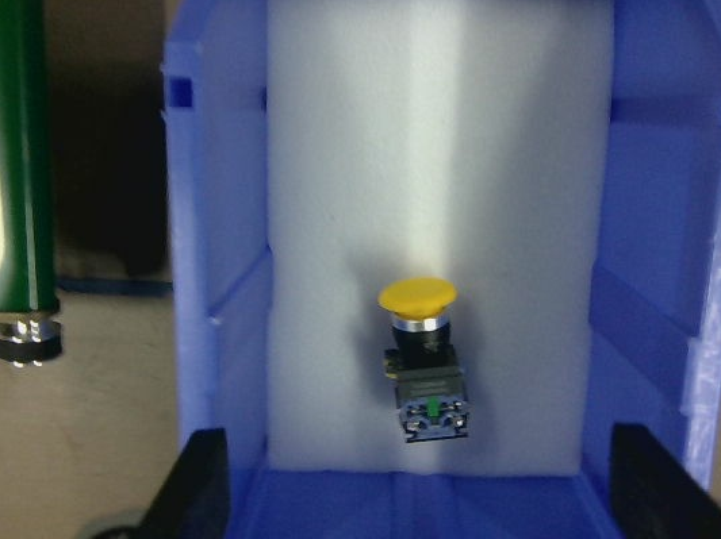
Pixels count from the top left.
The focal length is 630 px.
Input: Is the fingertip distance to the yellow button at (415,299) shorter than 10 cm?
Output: no
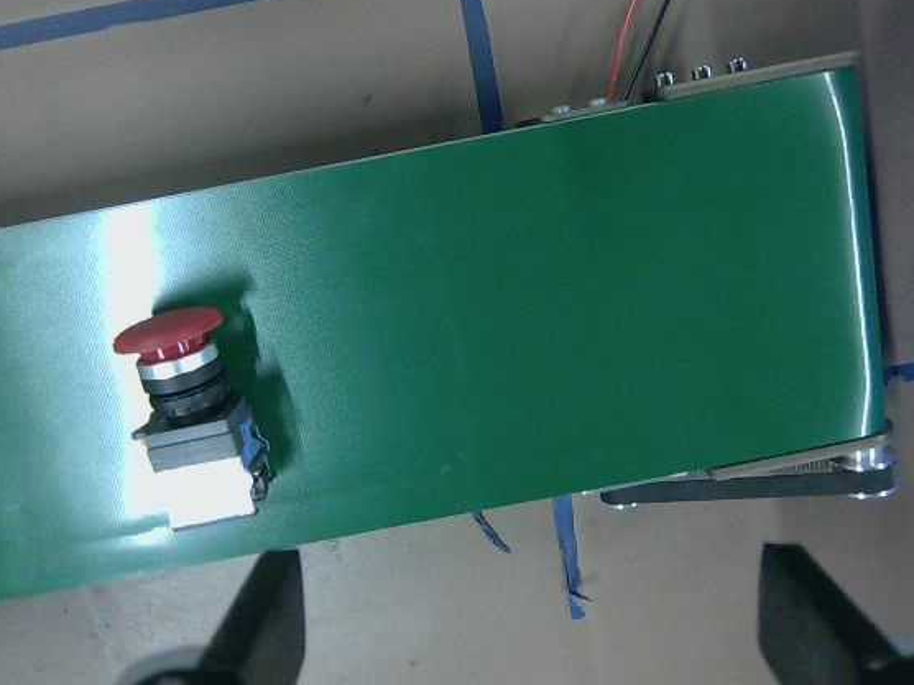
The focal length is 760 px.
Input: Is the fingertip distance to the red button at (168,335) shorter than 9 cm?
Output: no
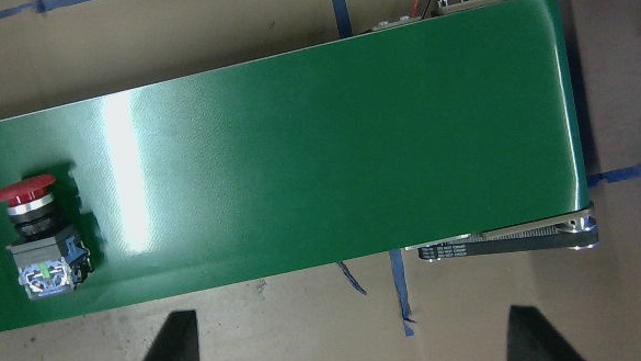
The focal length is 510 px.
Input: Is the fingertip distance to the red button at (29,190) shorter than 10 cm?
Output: no
